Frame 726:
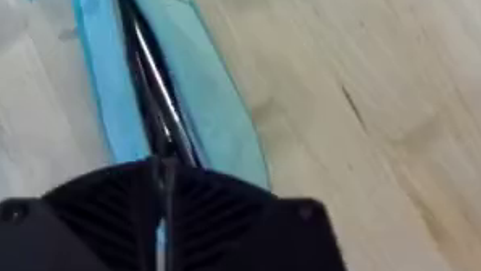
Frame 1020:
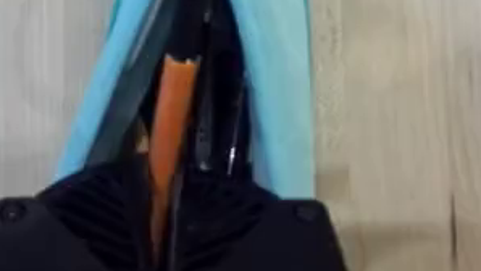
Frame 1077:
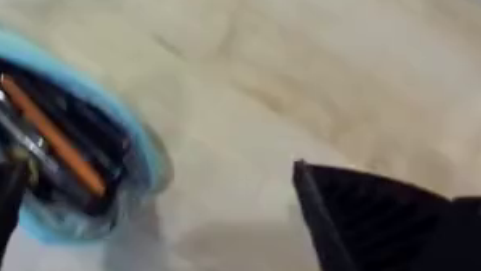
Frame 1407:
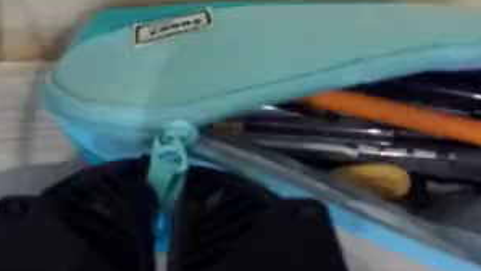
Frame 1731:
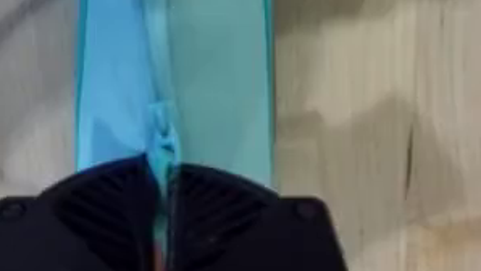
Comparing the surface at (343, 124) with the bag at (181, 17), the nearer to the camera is the bag at (181, 17).
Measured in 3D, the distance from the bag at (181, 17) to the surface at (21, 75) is 12.2 cm.
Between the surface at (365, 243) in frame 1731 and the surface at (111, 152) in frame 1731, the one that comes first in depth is the surface at (111, 152) in frame 1731.
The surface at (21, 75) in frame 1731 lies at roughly 28.8 cm from the camera.
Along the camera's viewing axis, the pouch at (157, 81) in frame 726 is 33.1 cm out.
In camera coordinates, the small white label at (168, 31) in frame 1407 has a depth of 21.8 cm.
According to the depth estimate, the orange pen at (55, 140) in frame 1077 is 41.4 cm from the camera.
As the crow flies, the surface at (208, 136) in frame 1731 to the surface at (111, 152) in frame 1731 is 3.6 cm.
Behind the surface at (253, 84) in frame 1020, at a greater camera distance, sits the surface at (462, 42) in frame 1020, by 8.7 cm.
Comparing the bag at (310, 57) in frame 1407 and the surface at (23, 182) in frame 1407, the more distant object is the surface at (23, 182) in frame 1407.
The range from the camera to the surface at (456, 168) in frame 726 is 41.0 cm.
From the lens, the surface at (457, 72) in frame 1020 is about 29.2 cm away.
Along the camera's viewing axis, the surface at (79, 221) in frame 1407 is 15.7 cm out.
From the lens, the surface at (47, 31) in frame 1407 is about 28.2 cm away.
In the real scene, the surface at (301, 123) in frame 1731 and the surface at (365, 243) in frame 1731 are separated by 7.5 cm, point to point.
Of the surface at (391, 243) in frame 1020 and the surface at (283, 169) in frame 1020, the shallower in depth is the surface at (283, 169) in frame 1020.
